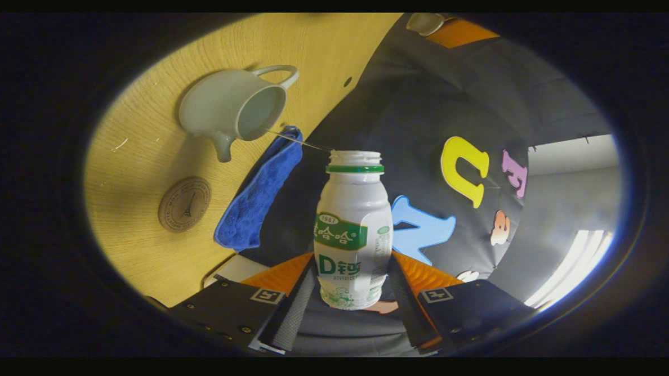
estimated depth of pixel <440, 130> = 0.504 meters
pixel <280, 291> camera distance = 0.072 meters
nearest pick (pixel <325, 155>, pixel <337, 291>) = Pixel <337, 291>
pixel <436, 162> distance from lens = 0.507 meters
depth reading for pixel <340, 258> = 0.107 meters
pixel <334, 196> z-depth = 0.108 meters
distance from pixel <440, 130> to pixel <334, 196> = 0.611 meters
